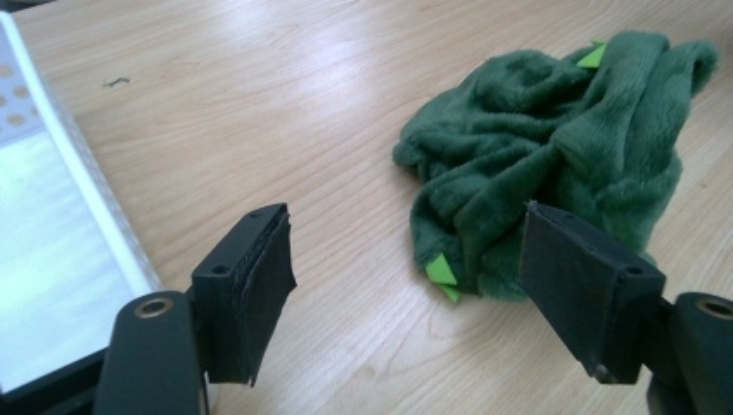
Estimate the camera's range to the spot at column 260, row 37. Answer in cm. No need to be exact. approximately 33 cm
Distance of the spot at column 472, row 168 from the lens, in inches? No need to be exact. approximately 8 in
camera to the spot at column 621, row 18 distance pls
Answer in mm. approximately 357 mm
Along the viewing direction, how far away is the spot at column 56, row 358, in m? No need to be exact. approximately 0.17 m
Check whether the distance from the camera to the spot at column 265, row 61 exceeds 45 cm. no
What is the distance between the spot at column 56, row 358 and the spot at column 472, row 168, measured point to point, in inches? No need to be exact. approximately 9 in
